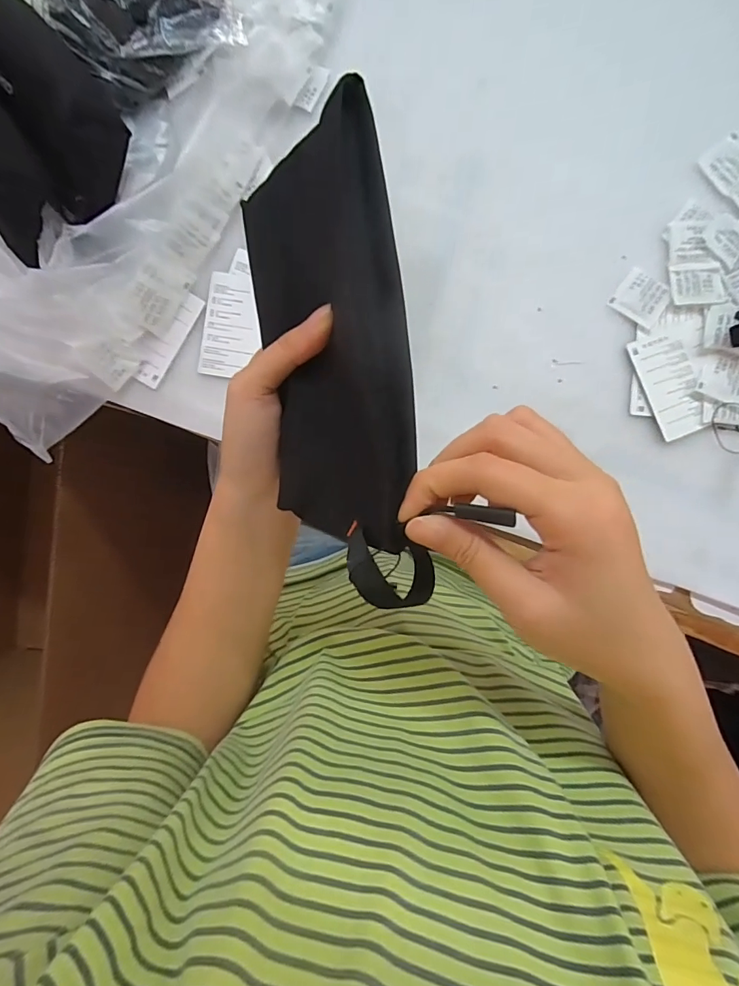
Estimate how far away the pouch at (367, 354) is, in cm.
21.2
